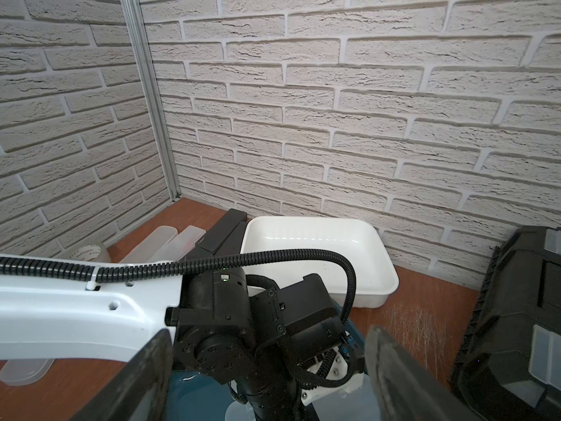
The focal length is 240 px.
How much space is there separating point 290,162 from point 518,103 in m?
0.47

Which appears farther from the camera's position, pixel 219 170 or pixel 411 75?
pixel 219 170

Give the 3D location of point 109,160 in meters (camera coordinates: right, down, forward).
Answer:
(-0.538, -0.146, 0.722)

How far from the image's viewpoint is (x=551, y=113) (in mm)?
422

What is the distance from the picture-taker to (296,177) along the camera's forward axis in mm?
701

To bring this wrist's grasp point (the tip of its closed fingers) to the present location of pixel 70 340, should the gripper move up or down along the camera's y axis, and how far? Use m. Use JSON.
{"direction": "down", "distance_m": 0.029}

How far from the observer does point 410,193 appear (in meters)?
0.58

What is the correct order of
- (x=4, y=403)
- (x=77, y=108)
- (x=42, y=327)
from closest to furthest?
(x=42, y=327)
(x=4, y=403)
(x=77, y=108)

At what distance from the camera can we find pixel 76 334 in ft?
0.48

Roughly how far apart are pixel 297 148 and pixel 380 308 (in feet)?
1.38

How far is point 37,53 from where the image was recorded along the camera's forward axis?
1.724 ft

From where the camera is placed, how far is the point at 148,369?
0.238 ft

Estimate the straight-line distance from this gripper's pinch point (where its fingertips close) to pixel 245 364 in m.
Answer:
0.12

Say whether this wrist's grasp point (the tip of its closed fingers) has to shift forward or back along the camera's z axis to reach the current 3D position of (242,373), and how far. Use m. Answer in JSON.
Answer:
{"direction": "forward", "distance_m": 0.102}

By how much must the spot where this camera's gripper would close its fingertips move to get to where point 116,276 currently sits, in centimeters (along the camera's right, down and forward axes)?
(-11.8, -0.4, 7.4)

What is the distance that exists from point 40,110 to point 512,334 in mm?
988

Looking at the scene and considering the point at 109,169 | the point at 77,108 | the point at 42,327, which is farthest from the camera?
the point at 109,169

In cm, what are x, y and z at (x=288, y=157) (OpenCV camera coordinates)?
(2.1, -14.3, 68.4)

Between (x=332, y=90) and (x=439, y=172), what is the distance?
295mm

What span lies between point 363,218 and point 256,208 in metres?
0.36

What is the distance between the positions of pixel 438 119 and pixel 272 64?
0.39m

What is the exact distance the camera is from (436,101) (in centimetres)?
48.0

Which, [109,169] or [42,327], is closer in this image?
[42,327]

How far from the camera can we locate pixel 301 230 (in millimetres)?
685

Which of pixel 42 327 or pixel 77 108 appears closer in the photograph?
pixel 42 327

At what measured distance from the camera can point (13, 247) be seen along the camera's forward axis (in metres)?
0.55

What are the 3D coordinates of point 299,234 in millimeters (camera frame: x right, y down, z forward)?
(53, 63, 689)
